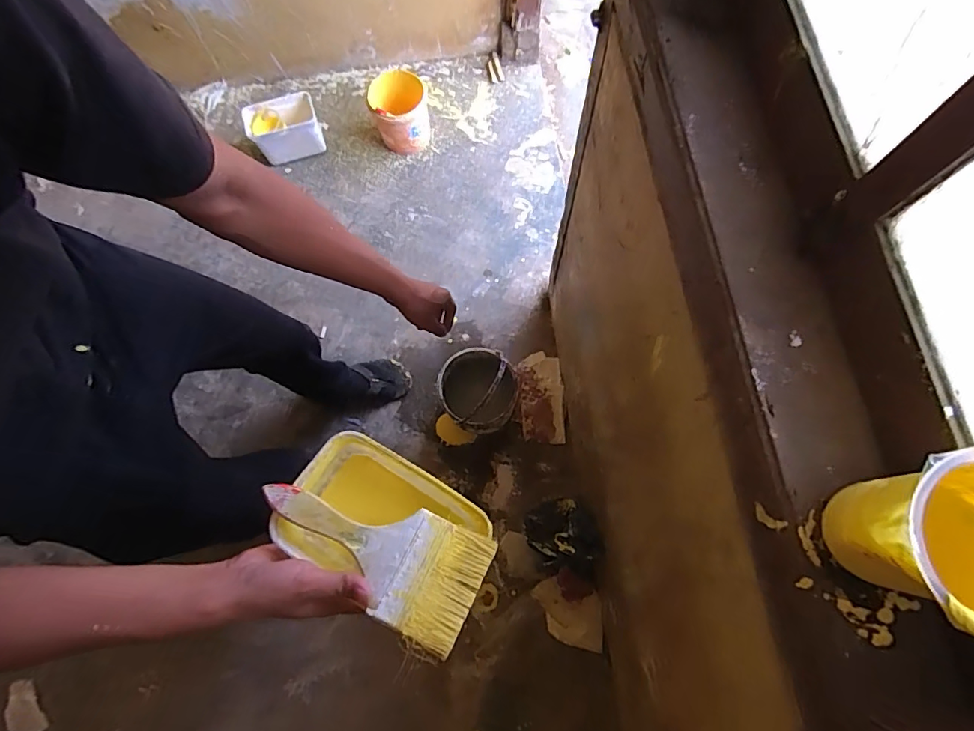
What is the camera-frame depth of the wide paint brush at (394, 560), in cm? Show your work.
Opposite edges: (264, 488), (481, 585)
Physical size across the view ~ 20.4 cm
Size in pixels = sqrt((481 - 264)**2 + (585 - 488)**2) = 238 px
Focal length ~ 500 px
Depth = focal length * physical size / size in pixels = 500 * 20.4 / 238 = 42.9 cm
